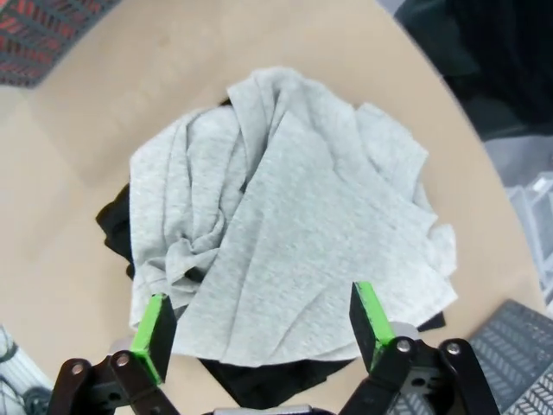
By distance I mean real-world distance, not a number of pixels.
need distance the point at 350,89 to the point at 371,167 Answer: Just about 101 mm.
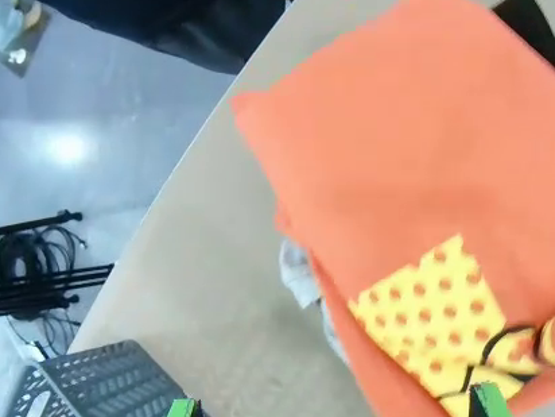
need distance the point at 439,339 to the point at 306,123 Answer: Just about 122 mm.
